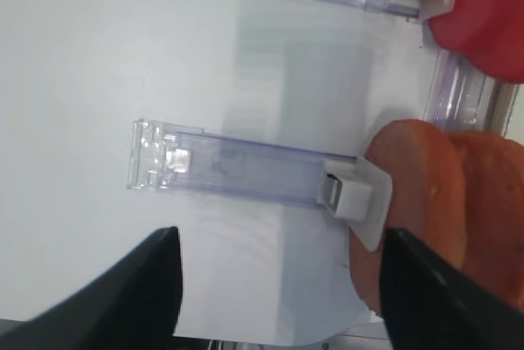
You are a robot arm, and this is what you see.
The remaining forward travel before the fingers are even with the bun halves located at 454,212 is 1.6 inches.
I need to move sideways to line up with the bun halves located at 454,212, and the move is 2.6 inches to the right.
